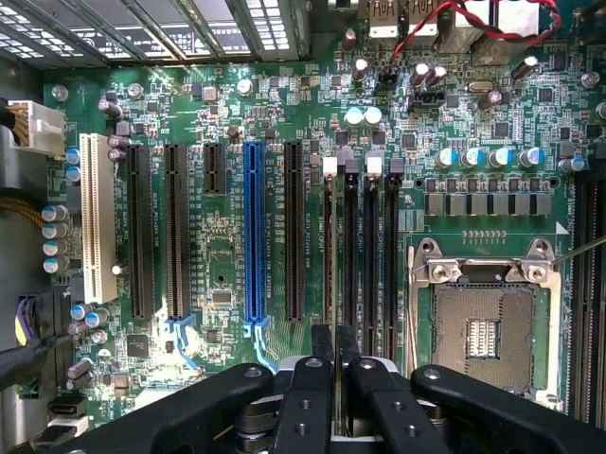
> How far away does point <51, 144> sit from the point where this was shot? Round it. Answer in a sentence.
It's about 19 cm away.
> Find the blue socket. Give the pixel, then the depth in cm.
<253, 232>, 19 cm
